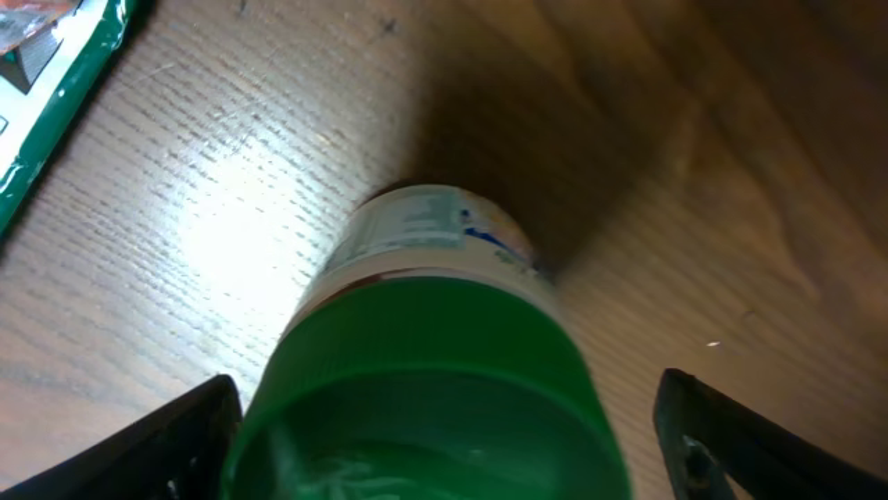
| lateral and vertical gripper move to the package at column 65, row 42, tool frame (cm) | 9 left and 7 up |
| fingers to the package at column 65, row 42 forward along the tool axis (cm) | 5 |
